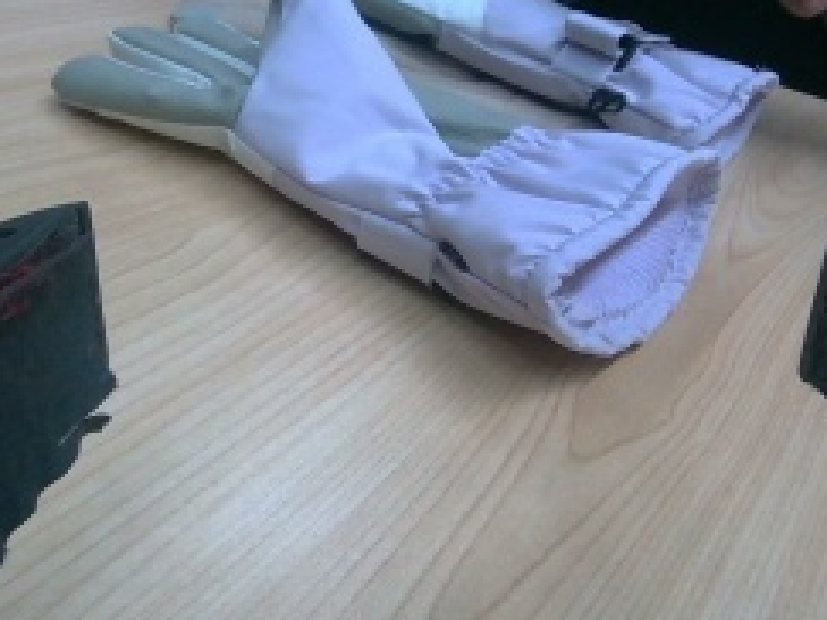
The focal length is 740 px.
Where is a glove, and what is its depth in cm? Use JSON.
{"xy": [678, 97], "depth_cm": 31.4}
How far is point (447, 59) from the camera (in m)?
0.38
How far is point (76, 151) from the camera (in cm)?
27.0
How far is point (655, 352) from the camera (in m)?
0.21
